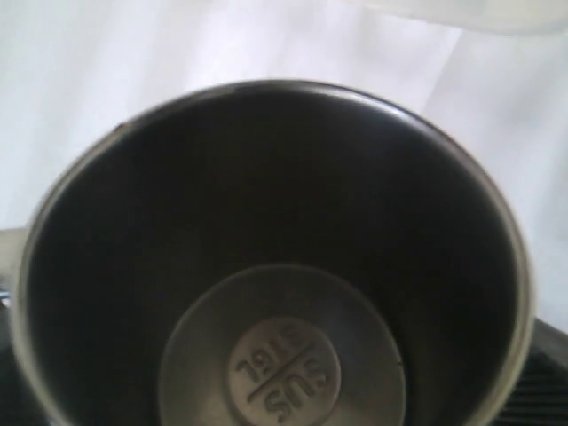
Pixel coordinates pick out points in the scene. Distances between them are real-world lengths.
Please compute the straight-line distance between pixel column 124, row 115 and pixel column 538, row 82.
Around 20.7 inches, point to point.
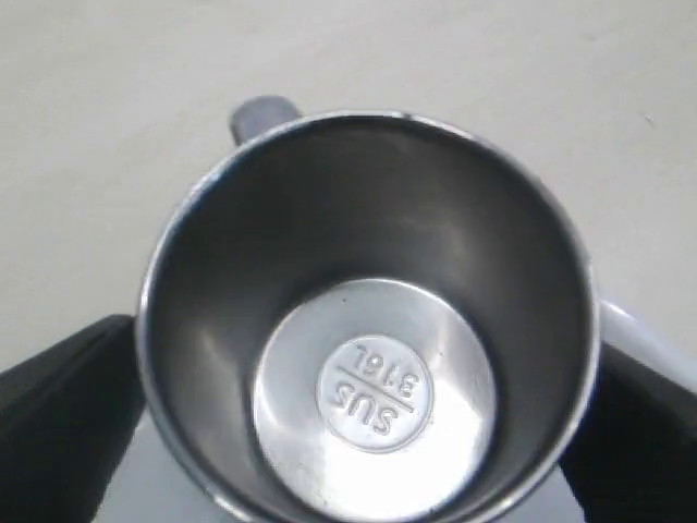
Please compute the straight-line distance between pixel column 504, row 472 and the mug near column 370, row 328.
Around 1.8 inches, point to point.
